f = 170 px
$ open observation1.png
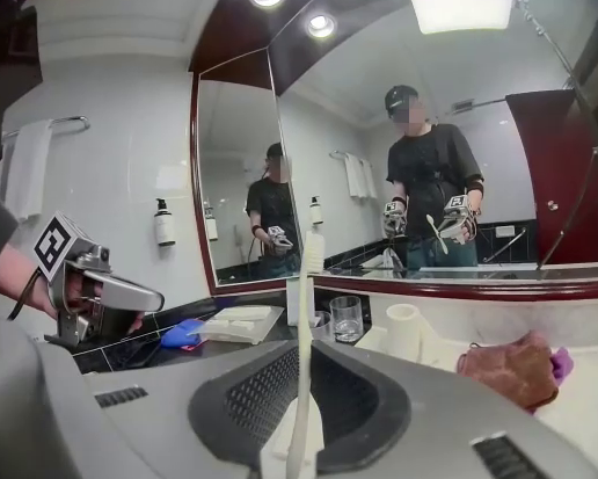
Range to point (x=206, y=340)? Approx. 46.1 centimeters
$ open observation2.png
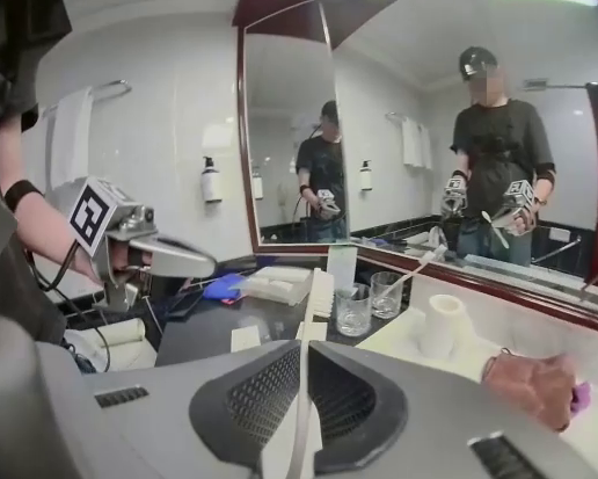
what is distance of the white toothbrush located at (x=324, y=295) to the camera Approx. 12.8 centimeters
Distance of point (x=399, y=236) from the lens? Approx. 121.2 centimeters
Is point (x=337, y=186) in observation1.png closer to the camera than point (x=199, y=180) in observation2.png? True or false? False
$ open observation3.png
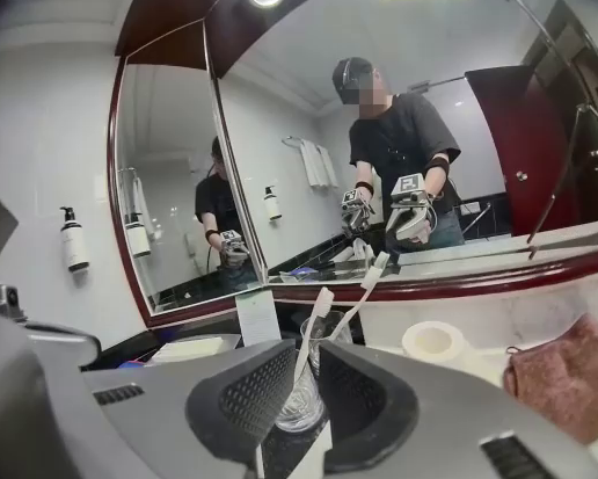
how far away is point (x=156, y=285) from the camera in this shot Approx. 122.9 centimeters
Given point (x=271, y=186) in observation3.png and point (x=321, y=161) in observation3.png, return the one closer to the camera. Point (x=271, y=186) in observation3.png
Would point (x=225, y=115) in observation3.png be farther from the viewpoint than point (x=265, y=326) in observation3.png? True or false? True
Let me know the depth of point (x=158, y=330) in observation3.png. Approx. 39.3 centimeters
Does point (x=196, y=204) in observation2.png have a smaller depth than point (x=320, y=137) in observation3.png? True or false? True
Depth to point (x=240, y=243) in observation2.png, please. Approx. 68.7 centimeters
